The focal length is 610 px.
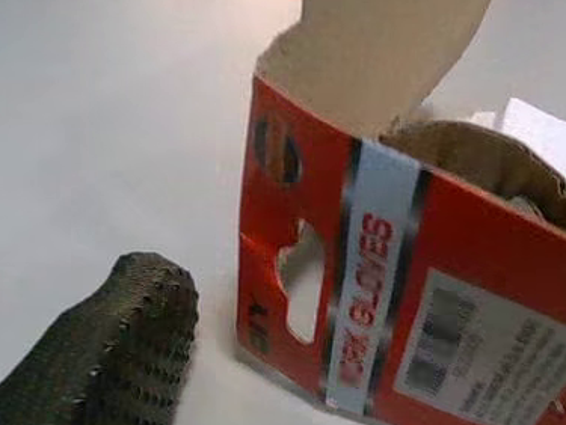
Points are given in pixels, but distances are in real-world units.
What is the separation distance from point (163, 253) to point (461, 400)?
7.0 cm

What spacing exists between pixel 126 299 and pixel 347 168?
3.4 centimetres

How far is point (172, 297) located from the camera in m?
0.09

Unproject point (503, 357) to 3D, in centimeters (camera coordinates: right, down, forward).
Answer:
(2.7, 1.8, 7.2)

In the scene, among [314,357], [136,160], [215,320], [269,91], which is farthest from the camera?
[136,160]

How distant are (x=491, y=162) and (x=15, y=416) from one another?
0.08 metres

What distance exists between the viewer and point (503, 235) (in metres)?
0.06

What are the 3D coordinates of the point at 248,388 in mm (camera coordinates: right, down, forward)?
(-6, 30, 105)

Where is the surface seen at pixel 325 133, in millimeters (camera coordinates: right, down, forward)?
(5, -8, 66)

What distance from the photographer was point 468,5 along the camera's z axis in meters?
0.13

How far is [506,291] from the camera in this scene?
64 mm

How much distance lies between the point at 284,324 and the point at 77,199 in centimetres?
7.3

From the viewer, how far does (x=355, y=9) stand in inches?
3.74

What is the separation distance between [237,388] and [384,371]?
31 mm

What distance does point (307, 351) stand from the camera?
0.09 metres

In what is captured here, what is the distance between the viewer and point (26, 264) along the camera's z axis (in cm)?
12.8

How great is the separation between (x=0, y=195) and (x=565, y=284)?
128mm

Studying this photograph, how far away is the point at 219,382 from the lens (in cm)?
10.6

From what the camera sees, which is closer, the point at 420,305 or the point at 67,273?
the point at 420,305

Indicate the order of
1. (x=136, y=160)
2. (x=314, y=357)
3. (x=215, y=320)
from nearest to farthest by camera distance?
(x=314, y=357)
(x=215, y=320)
(x=136, y=160)

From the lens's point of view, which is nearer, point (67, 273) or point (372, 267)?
point (372, 267)

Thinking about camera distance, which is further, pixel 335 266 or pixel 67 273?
pixel 67 273

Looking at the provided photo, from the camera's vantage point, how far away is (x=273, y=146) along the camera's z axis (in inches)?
2.88
